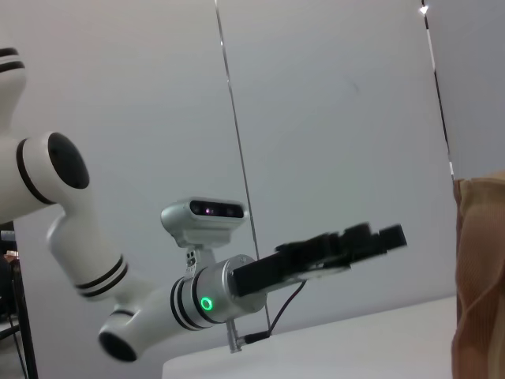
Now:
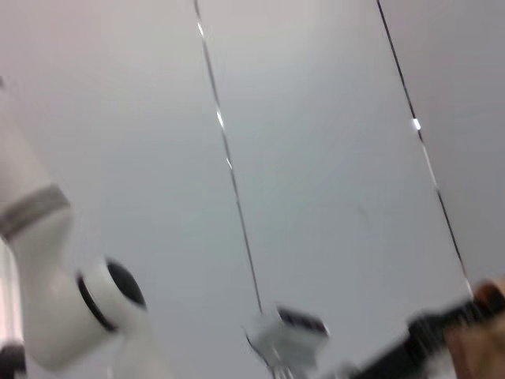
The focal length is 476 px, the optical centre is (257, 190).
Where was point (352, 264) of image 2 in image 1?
[340, 140]
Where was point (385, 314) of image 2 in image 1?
[367, 190]
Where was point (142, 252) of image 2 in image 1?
[128, 117]
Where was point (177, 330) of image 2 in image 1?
[164, 195]
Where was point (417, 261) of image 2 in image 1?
[405, 141]
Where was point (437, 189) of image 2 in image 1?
[434, 71]
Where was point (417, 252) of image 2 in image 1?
[406, 131]
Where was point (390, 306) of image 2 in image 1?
[373, 183]
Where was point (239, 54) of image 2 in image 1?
out of view
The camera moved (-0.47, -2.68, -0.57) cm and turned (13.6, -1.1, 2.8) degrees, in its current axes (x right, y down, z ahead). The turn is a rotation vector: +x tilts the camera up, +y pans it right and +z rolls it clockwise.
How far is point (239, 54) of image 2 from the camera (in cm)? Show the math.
Same point in image 1: out of view, so can't triangulate
Depth ≈ 95.6 cm
